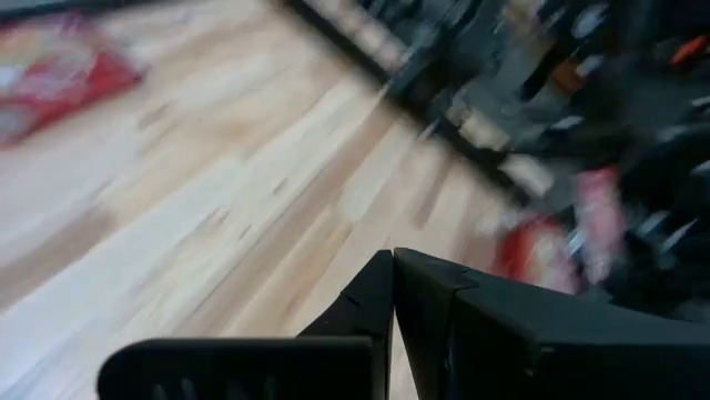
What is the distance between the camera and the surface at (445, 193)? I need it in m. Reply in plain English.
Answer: The distance from the camera to the surface at (445, 193) is 0.631 m.
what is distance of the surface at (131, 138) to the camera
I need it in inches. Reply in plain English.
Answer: Looking through the camera, the surface at (131, 138) is about 15.0 in away.
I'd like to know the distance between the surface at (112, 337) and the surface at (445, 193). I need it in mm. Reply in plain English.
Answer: As the crow flies, the surface at (112, 337) to the surface at (445, 193) is 507 mm.
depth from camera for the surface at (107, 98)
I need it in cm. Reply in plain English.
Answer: From where the picture was taken, the surface at (107, 98) is about 39.1 cm away.
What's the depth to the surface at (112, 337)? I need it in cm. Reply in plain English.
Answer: Seen from the camera, the surface at (112, 337) lies at a depth of 28.4 cm.
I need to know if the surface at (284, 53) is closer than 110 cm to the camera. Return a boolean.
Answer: true
